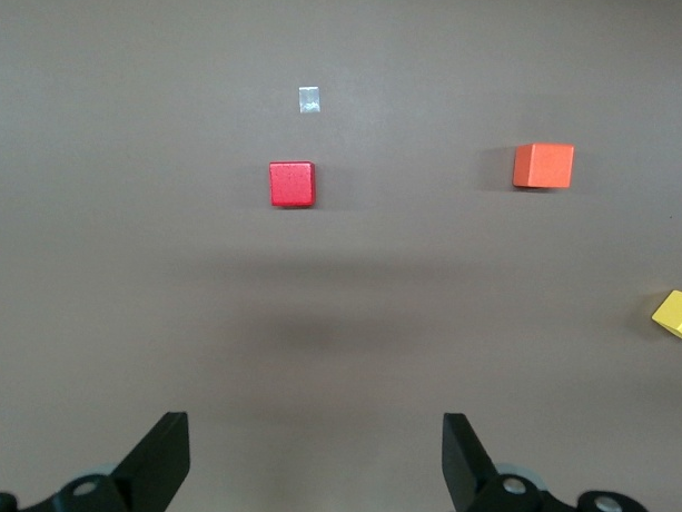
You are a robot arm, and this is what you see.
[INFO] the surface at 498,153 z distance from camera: 53.6 centimeters.
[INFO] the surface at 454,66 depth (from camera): 51.6 centimeters.
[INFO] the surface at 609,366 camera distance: 59.4 centimeters.
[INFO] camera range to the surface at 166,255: 56.0 centimeters.
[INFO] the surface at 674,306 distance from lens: 55.4 centimeters.
